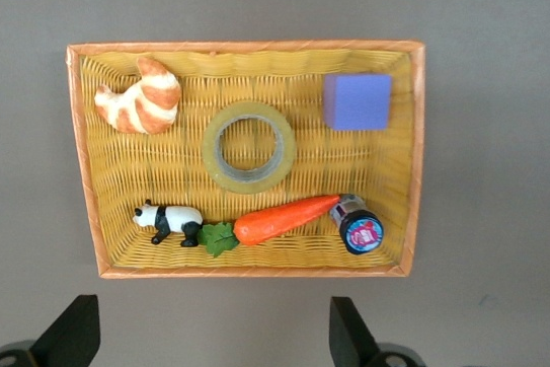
In the frame, is the purple block located at (356, 98) right or left of the jaws? Answer: Right.
Which way do you shift the gripper sideways to narrow the gap between it and the carrot? Answer: Right.
Is the gripper on the left-hand side of the tape? Answer: Yes.
To head to the purple block located at (356, 98), should the tape move down or up in the image? Answer: Up.
Would reaching the yellow basket located at (129, 169) require the gripper fingertips to move farther than 71 centimeters in a straight line? Answer: No.
quick one: in the image, would the carrot go down or up to get to the yellow basket located at (129, 169)? Answer: Up.
Does moving the gripper forward 40 centimeters result in the fingertips stopping short of the purple block located at (356, 98)? Answer: No.
